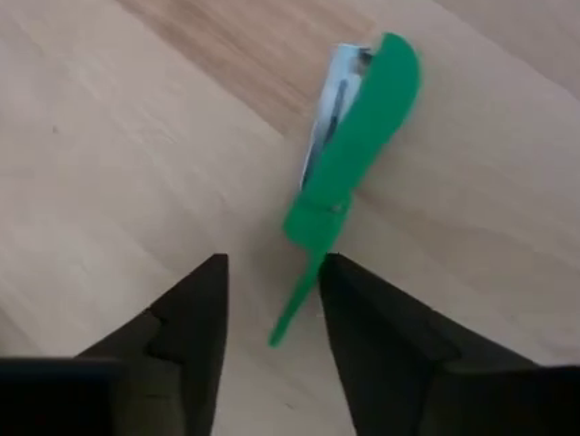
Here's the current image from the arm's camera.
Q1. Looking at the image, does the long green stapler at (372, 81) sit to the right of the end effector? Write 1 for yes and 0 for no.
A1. 1

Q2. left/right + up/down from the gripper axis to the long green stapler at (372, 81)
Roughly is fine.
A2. 2 cm to the right and 5 cm up

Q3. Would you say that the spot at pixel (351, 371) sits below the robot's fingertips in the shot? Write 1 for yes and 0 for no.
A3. 1

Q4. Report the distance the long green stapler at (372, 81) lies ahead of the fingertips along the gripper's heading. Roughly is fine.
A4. about 1 cm

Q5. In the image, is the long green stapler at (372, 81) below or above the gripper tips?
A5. above

